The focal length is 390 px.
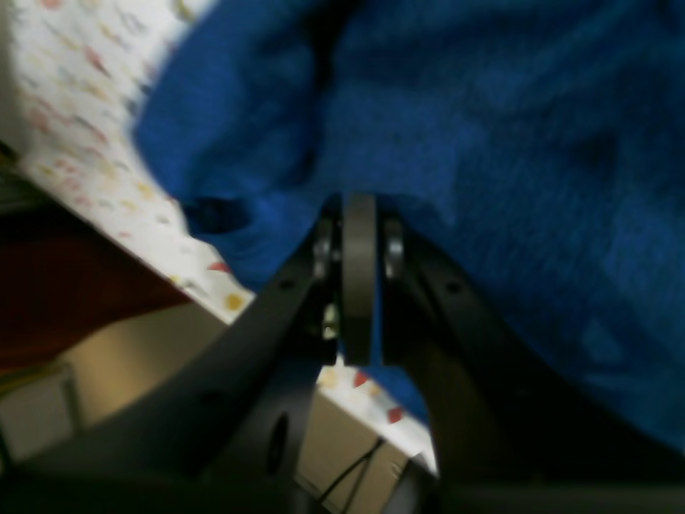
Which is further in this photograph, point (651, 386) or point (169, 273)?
point (169, 273)

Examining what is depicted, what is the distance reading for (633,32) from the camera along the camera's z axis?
10.4 centimetres

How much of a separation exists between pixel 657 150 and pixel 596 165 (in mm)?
15

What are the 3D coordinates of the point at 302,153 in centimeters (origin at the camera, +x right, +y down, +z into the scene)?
(-1.7, -4.5, 17.2)

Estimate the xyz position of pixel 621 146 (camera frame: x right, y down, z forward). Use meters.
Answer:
(0.082, -0.032, 0.109)

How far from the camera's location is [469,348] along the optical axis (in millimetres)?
65

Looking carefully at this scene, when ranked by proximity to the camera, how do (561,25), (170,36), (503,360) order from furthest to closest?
(170,36), (561,25), (503,360)

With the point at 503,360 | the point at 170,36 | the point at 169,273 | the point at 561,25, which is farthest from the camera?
the point at 169,273

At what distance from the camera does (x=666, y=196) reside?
0.11m

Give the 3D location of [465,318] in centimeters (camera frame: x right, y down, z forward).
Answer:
(2.3, 1.1, 7.2)

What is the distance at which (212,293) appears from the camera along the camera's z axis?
28.0 cm

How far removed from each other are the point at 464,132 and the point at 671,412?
118mm

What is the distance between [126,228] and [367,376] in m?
0.23

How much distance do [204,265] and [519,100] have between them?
0.23 meters

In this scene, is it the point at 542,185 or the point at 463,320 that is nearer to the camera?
the point at 463,320

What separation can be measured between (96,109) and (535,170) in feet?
1.03

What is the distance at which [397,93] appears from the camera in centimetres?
14.9

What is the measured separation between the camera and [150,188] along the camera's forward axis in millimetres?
294

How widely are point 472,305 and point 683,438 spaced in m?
0.11

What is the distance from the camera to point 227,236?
0.694ft

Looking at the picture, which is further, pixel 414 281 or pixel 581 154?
pixel 581 154

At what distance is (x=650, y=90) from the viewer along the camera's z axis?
101 mm

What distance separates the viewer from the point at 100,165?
0.33 meters
